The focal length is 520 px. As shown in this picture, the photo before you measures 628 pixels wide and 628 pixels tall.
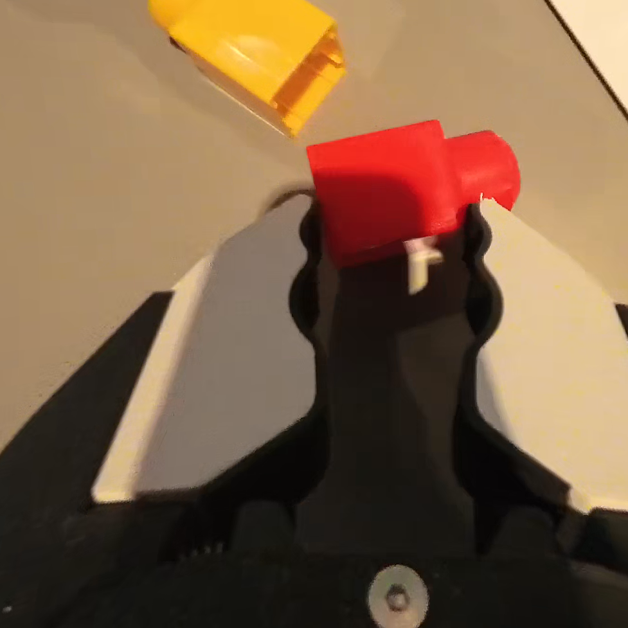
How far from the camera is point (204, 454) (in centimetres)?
7.3

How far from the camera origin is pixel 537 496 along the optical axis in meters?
0.067

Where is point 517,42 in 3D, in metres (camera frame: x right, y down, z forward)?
(0.070, -0.094, 0.157)

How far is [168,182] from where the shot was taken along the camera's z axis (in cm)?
18.0

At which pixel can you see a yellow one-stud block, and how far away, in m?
(243,40), 0.142 m

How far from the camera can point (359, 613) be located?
2.12 inches

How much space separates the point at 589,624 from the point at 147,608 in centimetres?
4.2

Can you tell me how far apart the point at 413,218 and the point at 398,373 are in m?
0.055

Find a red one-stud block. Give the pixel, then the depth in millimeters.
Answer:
[391,187], 132 millimeters

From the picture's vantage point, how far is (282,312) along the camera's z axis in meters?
0.092

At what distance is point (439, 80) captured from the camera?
162mm

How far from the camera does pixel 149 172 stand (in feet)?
0.595

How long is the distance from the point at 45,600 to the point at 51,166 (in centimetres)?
16.1

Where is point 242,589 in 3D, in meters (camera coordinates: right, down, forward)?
(-0.006, 0.026, 0.057)

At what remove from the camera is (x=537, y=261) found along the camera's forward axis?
0.098 m
